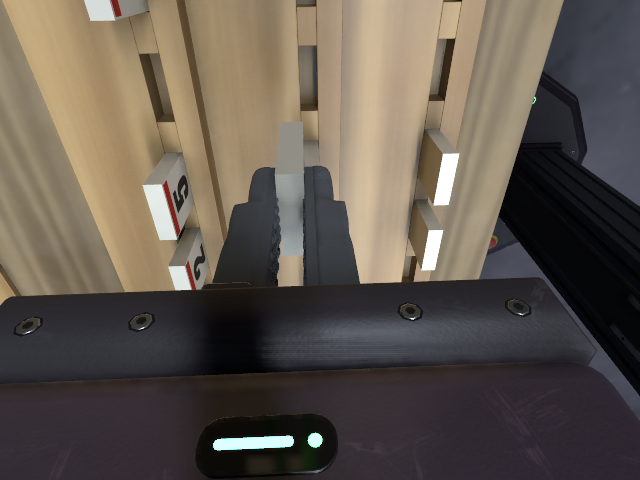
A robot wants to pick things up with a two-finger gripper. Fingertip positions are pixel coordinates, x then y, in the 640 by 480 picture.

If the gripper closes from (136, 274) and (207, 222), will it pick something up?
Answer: No

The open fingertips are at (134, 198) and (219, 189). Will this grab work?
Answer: Yes

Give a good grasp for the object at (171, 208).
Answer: [[158, 143], [194, 226]]

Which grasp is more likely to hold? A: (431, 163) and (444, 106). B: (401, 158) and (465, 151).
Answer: B

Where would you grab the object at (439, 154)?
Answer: [[398, 182], [465, 133]]

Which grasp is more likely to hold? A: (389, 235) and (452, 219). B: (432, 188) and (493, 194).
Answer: A

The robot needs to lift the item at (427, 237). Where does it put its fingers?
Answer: [[399, 228], [443, 227]]

